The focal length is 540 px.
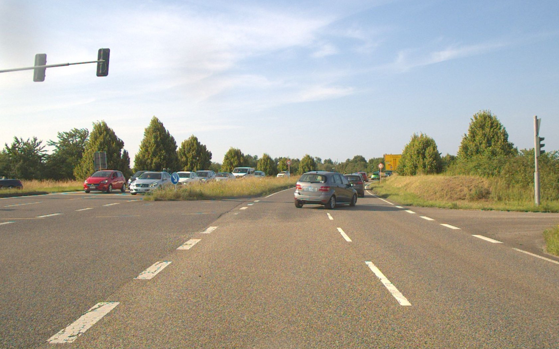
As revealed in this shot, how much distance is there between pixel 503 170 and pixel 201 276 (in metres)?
26.8

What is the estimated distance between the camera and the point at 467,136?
4659cm

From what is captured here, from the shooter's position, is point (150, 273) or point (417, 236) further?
point (417, 236)

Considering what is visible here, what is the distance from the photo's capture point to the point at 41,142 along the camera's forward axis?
77384 millimetres

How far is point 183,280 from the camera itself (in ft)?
24.8

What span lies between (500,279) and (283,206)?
16.7 meters

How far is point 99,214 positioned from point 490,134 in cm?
3514

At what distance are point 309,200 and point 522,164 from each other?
51.5ft

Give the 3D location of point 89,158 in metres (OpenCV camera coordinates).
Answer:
(-23.05, -1.91, 65.72)

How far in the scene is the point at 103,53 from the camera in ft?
92.3

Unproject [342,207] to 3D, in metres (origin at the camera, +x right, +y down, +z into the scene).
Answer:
(2.84, 1.44, 24.07)

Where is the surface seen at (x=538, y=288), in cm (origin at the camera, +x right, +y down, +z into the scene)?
(358, 150, 732)

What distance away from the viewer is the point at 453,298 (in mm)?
6622

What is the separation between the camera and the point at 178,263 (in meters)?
9.05

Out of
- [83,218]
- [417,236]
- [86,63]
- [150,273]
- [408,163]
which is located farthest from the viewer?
[408,163]

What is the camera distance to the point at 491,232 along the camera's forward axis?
48.3 feet

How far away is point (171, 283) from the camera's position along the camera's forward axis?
24.2 feet

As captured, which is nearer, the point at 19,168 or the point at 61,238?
the point at 61,238

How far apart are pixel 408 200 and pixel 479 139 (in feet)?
62.6

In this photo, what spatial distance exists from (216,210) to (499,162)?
1927 centimetres

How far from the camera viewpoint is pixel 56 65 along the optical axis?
92.7 feet

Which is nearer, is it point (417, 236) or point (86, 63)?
point (417, 236)

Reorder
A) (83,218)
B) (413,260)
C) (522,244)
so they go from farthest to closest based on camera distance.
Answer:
1. (83,218)
2. (522,244)
3. (413,260)
